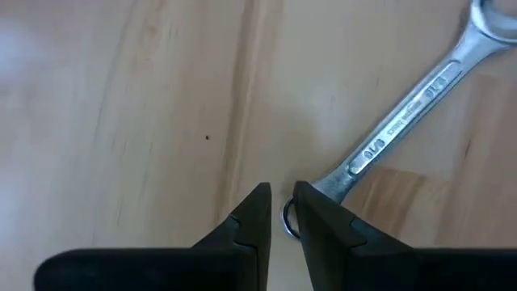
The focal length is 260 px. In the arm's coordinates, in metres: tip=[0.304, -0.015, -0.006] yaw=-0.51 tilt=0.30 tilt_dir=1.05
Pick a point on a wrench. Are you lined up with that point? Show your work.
Wrench: pixel (489, 36)
Spot straight below the gripper: (284, 192)
Gap right in the image ≈ 0.083 m
Gap up in the image ≈ 0.064 m
Image right, in the arm's axes = (cos(yaw), sin(yaw)) = (cos(-0.51), sin(-0.51)) = (0.873, -0.488)
Image up, in the arm's axes = (-sin(yaw), cos(yaw)) = (0.488, 0.873)
Move = gap right · image right + gap up · image up = 0.083 · (0.873, -0.488) + 0.064 · (0.488, 0.873) = (0.104, 0.015) m
Goal = tip + move = (0.304, -0.015) + (0.104, 0.015) = (0.408, 0.000) m
Distance to move = √(0.104² + 0.015²) = 0.105 m
Lined up (within 0.02 m)? 0.105 ≥ 0.02, so no
